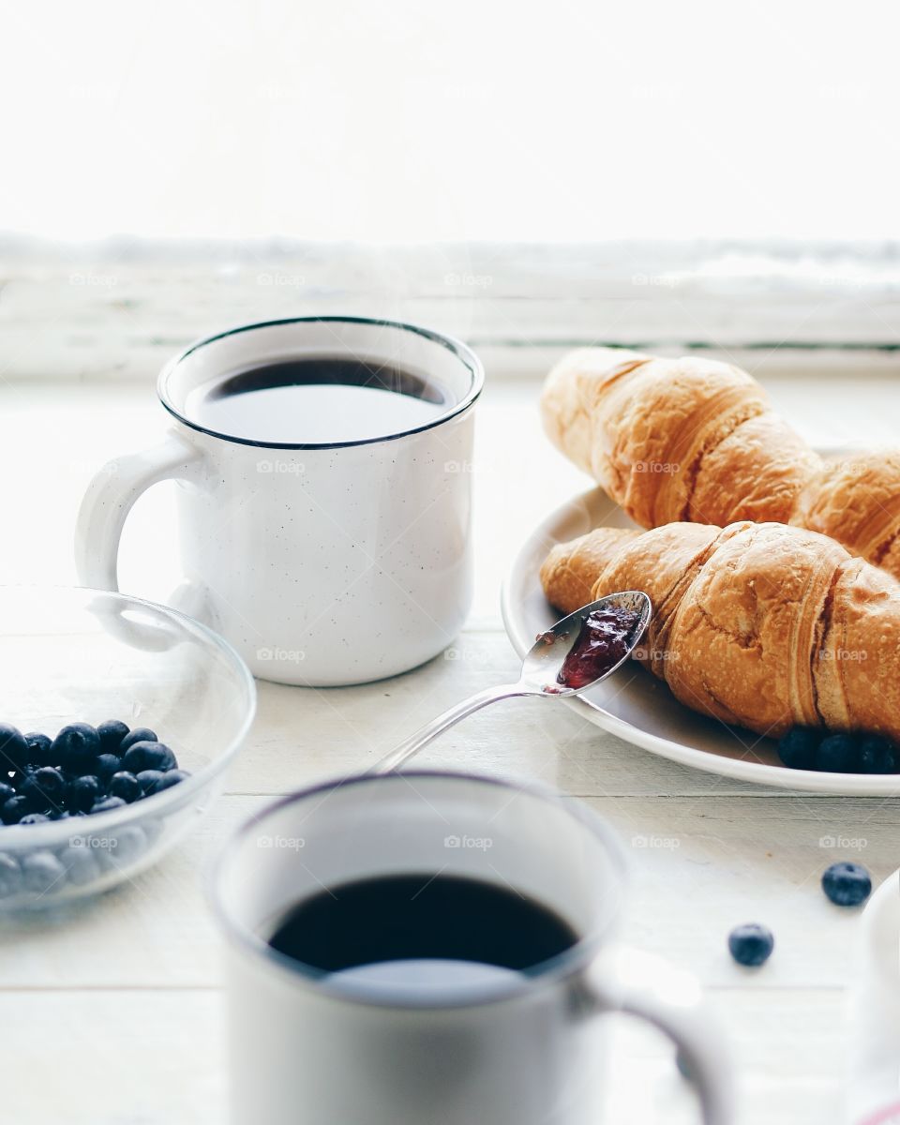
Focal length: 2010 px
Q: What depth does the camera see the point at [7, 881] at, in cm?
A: 46.2cm.
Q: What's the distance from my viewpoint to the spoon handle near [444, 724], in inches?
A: 20.3in.
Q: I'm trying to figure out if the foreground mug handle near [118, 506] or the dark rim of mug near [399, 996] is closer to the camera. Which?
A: The dark rim of mug.
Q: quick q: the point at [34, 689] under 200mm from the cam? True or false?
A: False.
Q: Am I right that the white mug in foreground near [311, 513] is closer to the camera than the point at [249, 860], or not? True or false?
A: False.
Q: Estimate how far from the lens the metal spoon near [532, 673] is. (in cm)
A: 54.6cm.
